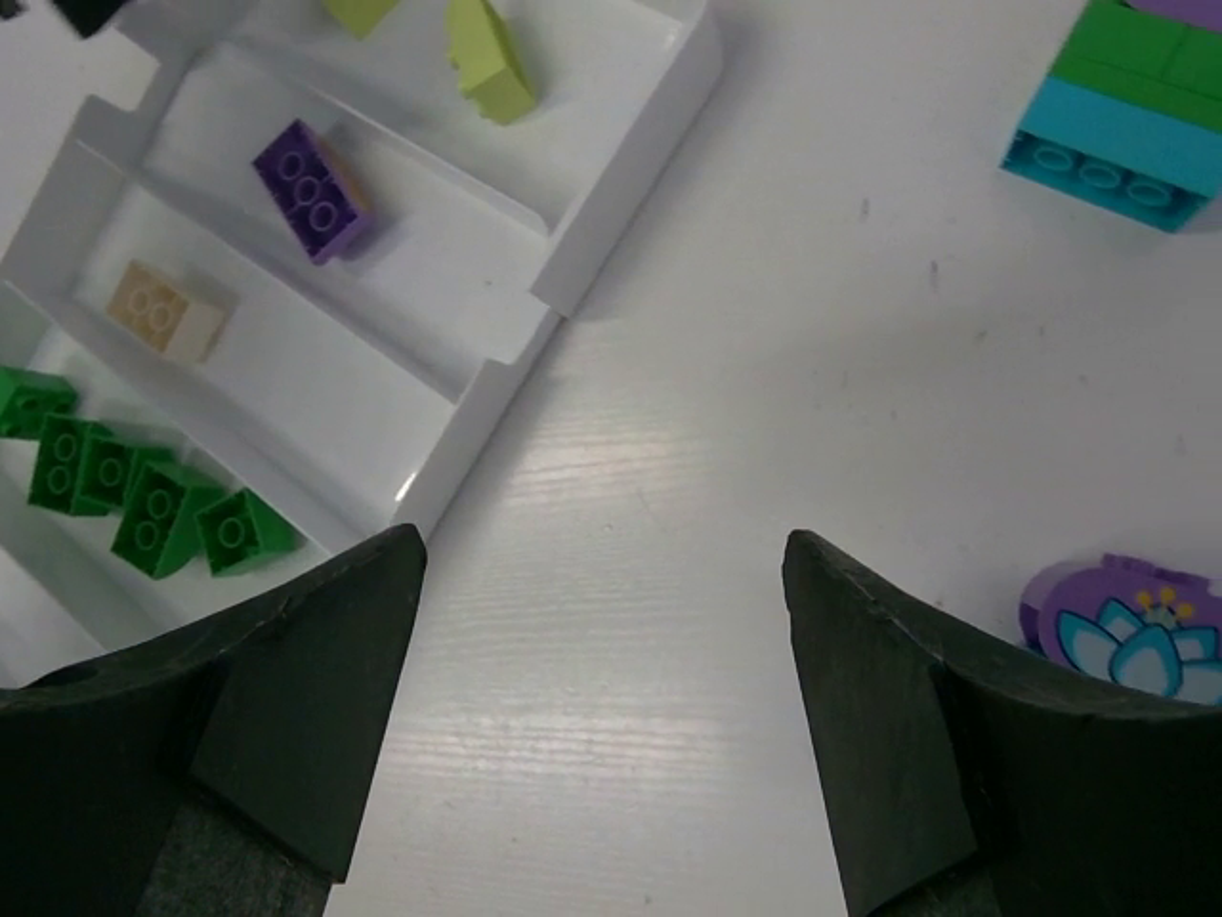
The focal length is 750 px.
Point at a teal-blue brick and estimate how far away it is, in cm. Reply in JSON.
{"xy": [1142, 163], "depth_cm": 23.6}
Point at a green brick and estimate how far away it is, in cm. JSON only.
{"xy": [243, 533], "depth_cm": 33.1}
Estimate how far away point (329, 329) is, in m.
0.353
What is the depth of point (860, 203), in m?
0.291
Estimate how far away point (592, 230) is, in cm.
29.3
